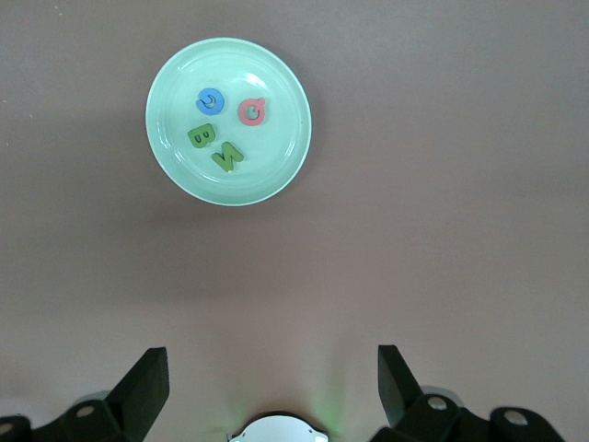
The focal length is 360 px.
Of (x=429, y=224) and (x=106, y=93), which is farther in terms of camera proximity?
(x=429, y=224)

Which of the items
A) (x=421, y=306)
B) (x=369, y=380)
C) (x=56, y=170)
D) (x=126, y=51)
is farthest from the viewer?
(x=369, y=380)

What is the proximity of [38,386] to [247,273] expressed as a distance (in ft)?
1.420

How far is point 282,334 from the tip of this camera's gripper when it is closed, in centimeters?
43.9

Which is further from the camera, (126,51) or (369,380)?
(369,380)

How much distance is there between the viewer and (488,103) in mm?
451

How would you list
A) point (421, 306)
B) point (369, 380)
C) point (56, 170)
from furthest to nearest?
point (369, 380) > point (421, 306) > point (56, 170)

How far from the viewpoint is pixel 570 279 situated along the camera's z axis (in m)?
0.560

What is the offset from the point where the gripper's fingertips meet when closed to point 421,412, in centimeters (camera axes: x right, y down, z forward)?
(4.7, -0.6, -6.3)

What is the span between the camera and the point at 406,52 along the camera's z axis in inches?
16.75

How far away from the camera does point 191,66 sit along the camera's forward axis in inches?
16.40

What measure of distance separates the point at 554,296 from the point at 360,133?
0.426 meters

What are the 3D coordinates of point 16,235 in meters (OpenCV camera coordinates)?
(-0.399, 0.018, 0.501)

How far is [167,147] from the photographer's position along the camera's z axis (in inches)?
17.46

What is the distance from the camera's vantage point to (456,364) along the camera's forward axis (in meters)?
0.623

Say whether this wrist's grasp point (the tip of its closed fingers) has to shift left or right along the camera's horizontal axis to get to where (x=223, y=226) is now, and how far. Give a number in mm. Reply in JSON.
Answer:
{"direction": "left", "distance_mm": 93}

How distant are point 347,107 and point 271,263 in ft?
0.802

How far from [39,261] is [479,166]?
643 millimetres

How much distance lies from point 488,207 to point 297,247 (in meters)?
0.280

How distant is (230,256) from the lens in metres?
0.525

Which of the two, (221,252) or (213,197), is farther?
(221,252)

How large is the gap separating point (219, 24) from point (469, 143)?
348 millimetres

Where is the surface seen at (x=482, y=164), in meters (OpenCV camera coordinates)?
(0.254, -0.079, 0.482)

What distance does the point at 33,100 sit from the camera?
1.419 ft

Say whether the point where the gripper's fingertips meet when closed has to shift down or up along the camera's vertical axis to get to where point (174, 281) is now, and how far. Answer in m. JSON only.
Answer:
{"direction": "down", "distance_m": 0.029}

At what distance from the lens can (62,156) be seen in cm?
46.0

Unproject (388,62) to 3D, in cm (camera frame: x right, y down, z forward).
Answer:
(11.2, -19.4, 42.9)
